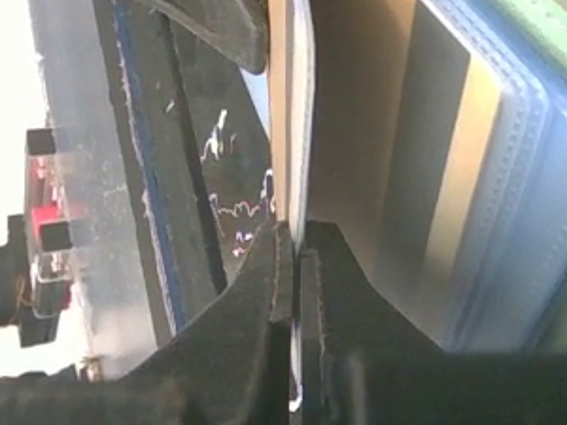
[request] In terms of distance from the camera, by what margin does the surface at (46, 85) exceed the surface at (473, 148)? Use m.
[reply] 0.789
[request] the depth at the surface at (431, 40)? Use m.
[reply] 0.114
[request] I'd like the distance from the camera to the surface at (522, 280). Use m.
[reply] 0.112
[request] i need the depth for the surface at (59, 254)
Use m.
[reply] 0.871
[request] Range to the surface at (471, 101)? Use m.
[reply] 0.110
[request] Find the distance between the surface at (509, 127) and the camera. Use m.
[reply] 0.105
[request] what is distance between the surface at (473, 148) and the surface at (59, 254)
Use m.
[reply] 0.803
